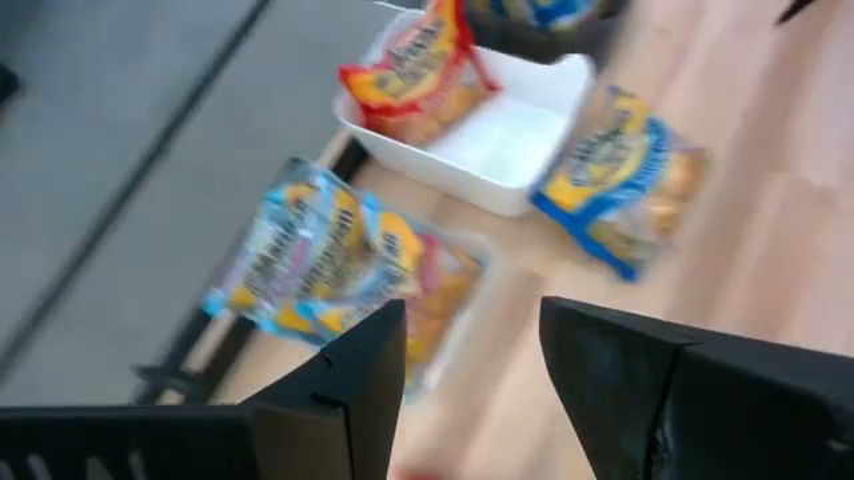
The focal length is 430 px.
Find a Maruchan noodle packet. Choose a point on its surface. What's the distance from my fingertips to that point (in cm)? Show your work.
Where the fingertips would meet: pixel (470, 320), depth ≈ 11.0 cm
Maruchan noodle packet: pixel (621, 191), depth ≈ 34.8 cm
Ahead = object depth - fingertip depth = 34.8 - 11.0 = 23.8 cm
Right of the fingertips ≈ 14.4 cm
Down from the fingertips ≈ -6.2 cm
Distance = √(ahead² + right² + down²) = √(23.8² + 14.4² + (-6.2)²) = 28.5 cm
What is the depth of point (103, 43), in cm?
174.4
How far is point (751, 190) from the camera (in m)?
0.375
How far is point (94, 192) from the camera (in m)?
1.501
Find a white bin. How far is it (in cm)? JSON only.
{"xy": [490, 154], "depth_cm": 43.2}
